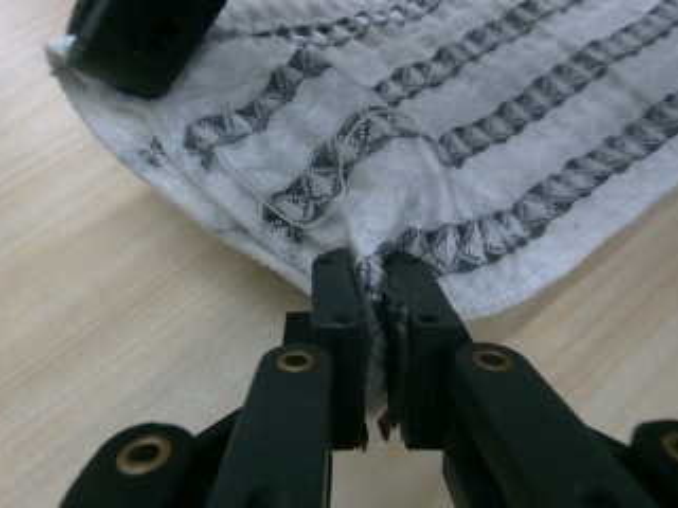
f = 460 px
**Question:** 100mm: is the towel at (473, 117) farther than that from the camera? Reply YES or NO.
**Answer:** YES

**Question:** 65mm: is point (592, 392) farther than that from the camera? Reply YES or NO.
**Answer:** YES

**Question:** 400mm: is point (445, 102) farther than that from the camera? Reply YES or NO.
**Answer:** NO

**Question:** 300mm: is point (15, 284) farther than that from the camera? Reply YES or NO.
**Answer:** NO

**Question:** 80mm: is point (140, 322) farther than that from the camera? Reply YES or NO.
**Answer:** YES

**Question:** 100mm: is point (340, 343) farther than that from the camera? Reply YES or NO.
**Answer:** NO

